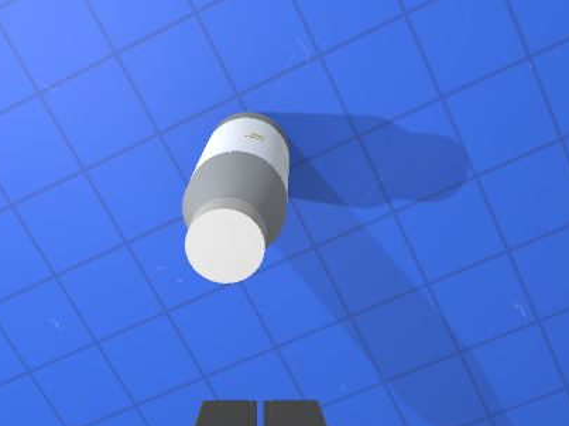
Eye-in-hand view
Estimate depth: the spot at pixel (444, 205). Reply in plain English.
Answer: From where the picture was taken, the spot at pixel (444, 205) is about 421 mm away.
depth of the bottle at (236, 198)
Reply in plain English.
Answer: The bottle at (236, 198) sits 295 mm from the camera.
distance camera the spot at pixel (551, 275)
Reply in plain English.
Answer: From the lens, the spot at pixel (551, 275) is about 434 mm away.
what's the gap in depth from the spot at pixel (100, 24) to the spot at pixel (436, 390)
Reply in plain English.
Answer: In this image, the spot at pixel (436, 390) is behind the spot at pixel (100, 24) by roughly 68 mm.
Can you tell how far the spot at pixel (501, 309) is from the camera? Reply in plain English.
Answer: The spot at pixel (501, 309) lies at roughly 441 mm from the camera.
